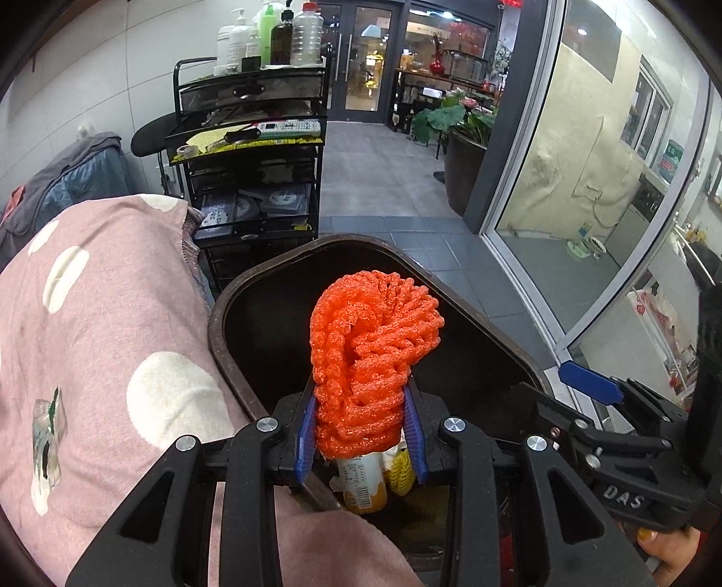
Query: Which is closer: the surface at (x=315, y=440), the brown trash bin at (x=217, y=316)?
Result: the surface at (x=315, y=440)
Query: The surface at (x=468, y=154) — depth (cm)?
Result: 150.5 cm
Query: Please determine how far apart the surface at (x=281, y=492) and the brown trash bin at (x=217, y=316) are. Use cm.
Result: 14.6 cm
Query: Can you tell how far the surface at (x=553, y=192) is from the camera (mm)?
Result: 1278 mm
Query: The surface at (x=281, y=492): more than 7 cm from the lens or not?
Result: yes
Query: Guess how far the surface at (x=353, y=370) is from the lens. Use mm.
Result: 98 mm
